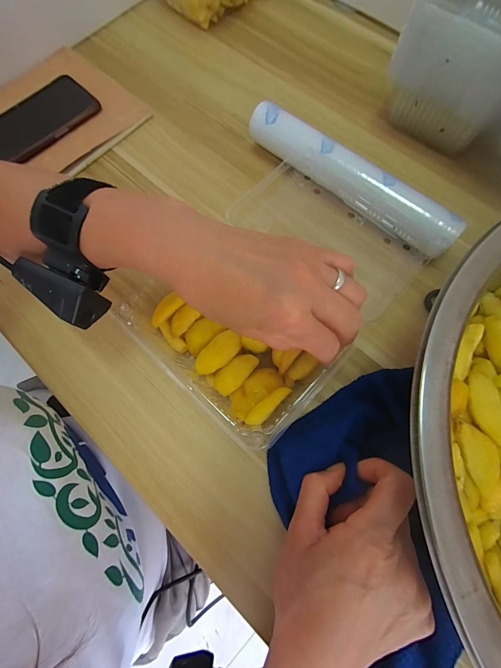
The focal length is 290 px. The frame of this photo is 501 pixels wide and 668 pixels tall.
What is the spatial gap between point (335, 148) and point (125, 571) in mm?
419

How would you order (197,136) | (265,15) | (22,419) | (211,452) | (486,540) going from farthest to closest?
(265,15) → (197,136) → (211,452) → (22,419) → (486,540)

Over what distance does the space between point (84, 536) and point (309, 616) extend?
15.2cm

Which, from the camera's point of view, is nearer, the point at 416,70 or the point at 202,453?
the point at 202,453

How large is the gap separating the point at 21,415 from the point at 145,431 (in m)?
0.094

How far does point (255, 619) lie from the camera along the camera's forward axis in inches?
8.70

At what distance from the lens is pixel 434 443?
15.0cm

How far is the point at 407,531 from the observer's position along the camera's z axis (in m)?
0.177

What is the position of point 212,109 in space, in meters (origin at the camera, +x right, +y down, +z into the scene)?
(-0.050, -0.295, 0.385)

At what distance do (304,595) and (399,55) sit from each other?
0.478 meters

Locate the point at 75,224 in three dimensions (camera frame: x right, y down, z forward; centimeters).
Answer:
(-11.4, -7.1, 19.0)

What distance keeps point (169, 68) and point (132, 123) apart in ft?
0.369

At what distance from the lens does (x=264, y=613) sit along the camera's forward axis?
0.222m

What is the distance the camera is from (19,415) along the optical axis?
0.216 metres

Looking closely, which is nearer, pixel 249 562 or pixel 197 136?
pixel 249 562

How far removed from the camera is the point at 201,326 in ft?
0.905

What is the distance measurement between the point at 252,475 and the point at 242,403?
6.7 cm

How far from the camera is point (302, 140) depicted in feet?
1.020

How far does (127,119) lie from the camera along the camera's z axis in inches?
14.70

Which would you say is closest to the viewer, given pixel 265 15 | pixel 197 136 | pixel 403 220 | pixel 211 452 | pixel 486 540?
pixel 486 540

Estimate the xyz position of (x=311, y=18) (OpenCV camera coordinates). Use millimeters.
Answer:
(86, -443, 413)

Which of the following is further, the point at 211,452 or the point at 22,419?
the point at 211,452

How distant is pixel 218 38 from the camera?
411mm
